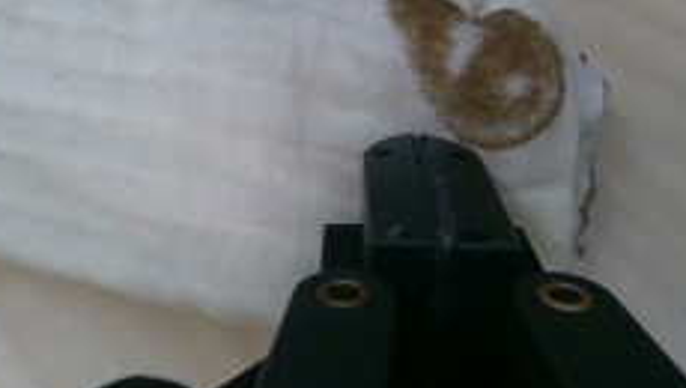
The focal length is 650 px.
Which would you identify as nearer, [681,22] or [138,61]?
[138,61]

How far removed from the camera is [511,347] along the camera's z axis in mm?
72

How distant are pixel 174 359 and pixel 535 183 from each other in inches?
2.29

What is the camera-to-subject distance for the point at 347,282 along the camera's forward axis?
7.2 cm

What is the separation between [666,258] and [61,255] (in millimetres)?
100

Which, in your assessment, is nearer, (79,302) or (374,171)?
(374,171)

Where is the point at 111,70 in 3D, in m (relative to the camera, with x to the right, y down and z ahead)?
(-0.034, -0.018, 0.094)

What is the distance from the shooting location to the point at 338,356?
6.2cm

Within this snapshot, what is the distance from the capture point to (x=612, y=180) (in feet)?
0.395

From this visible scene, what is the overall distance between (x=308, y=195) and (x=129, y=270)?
0.028 metres

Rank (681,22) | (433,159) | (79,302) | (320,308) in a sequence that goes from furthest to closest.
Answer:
1. (681,22)
2. (79,302)
3. (433,159)
4. (320,308)

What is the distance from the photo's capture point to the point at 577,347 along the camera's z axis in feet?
0.205

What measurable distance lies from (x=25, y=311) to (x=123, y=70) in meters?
0.050

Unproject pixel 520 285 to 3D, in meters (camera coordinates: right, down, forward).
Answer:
(0.020, 0.010, 0.072)

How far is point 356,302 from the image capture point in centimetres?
6.9

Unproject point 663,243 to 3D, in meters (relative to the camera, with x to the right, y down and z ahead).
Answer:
(0.057, 0.009, 0.115)

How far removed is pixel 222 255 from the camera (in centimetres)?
9.1

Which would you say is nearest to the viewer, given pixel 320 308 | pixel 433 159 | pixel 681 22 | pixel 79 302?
pixel 320 308

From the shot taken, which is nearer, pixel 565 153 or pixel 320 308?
pixel 320 308

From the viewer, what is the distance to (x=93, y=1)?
0.098m

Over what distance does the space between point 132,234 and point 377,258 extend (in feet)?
0.125

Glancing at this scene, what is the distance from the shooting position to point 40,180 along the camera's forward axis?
9.3 cm
